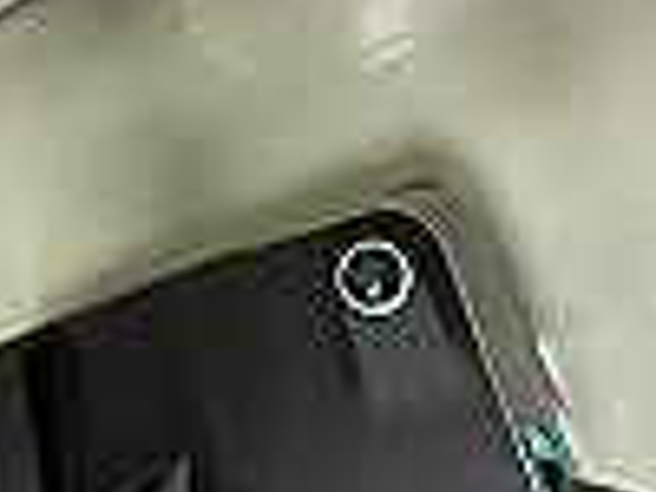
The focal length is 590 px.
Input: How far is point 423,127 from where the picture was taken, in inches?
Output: 27.9 in from the camera.
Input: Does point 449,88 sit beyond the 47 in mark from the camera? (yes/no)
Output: no
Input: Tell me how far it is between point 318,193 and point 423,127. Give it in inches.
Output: Roughly 5.9 in in a straight line.
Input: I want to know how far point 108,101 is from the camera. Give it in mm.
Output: The depth is 854 mm.
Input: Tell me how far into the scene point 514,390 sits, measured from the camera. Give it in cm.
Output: The depth is 43.2 cm.
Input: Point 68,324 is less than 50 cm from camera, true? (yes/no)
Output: no
